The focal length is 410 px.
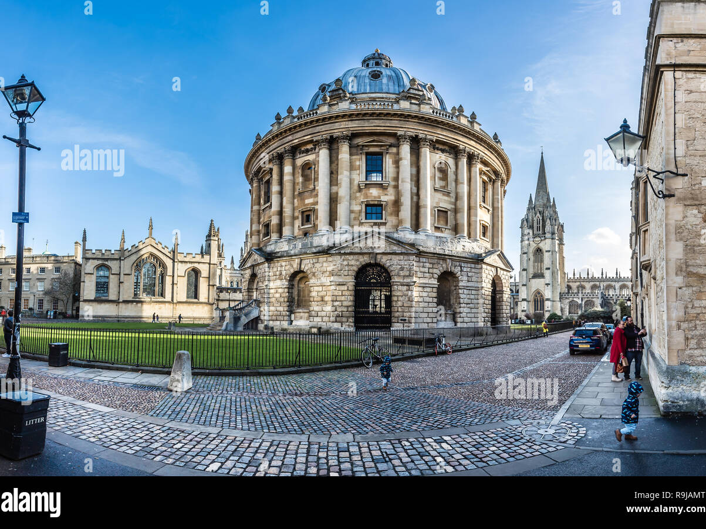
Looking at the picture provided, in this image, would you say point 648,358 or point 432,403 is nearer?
point 432,403

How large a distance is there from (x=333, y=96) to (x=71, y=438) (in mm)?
29177

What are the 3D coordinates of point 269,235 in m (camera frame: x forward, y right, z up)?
(33.41, -6.79, 2.39)

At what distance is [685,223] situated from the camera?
7774mm

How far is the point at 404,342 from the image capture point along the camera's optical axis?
1861cm

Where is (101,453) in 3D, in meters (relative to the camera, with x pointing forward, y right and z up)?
(5.54, -3.40, -2.56)

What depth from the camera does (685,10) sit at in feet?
26.5

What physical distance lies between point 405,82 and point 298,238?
1895 centimetres

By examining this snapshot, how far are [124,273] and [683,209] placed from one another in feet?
197

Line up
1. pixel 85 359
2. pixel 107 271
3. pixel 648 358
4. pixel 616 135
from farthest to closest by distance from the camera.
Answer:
pixel 107 271, pixel 85 359, pixel 648 358, pixel 616 135

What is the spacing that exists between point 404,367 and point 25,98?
12.1 metres

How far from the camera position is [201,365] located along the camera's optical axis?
12421 mm

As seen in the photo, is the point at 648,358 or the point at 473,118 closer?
the point at 648,358

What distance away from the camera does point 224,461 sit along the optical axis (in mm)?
5347

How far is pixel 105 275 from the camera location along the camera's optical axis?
55.5 metres

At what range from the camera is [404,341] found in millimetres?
18609

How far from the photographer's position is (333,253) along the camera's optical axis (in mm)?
26204

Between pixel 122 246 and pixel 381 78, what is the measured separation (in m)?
41.4

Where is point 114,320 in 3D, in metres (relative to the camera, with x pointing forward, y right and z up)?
(52.91, -30.78, -7.21)

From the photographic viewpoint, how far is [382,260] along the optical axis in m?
26.0

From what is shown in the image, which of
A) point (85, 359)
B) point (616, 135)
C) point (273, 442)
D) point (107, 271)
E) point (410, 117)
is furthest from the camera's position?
point (107, 271)

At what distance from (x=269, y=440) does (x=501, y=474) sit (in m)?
3.31
